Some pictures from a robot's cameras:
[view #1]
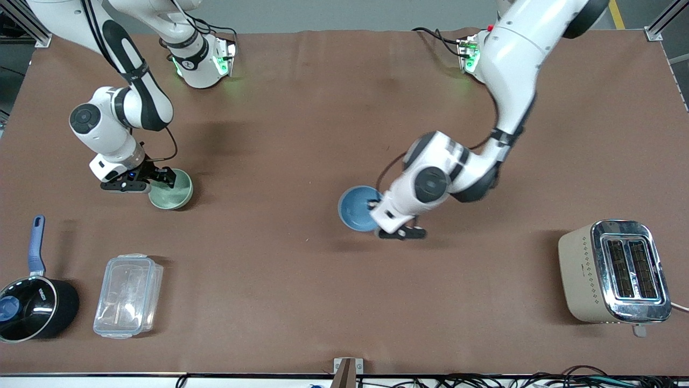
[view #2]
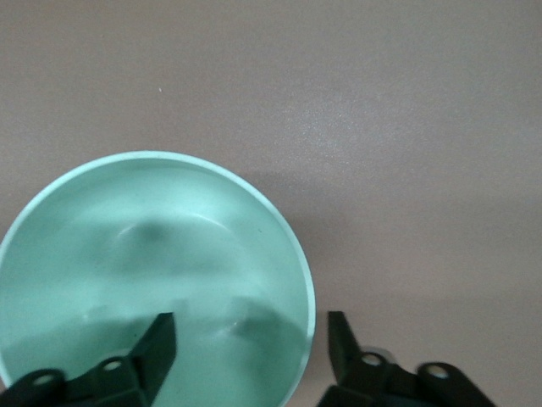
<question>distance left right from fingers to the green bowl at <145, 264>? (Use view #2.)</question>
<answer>Left 5.7 cm</answer>
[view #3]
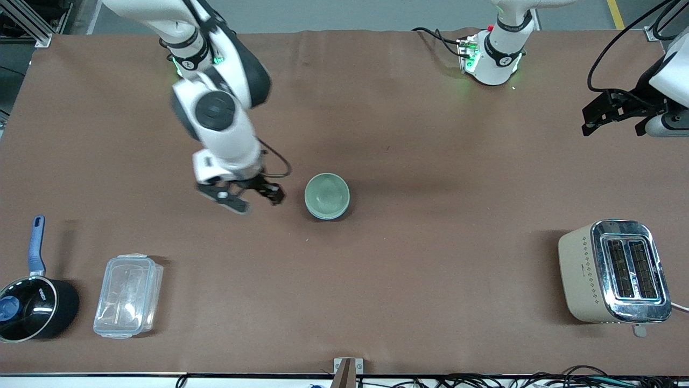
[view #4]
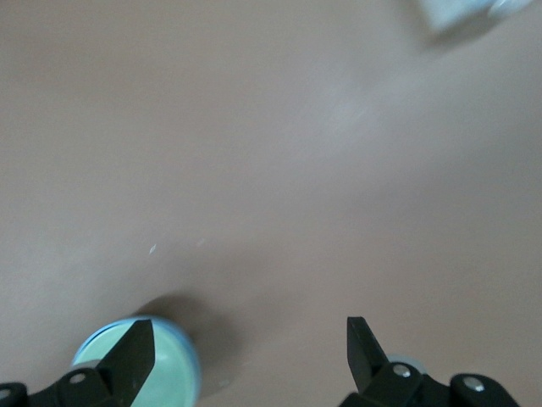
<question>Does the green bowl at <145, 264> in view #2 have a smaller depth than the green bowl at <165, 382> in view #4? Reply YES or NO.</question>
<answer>YES</answer>
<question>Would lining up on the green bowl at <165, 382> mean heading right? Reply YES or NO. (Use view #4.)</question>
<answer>NO</answer>
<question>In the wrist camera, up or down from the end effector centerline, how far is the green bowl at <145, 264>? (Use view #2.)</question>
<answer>Up 2.7 cm</answer>
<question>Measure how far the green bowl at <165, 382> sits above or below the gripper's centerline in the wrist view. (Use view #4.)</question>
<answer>Down 15.2 cm</answer>
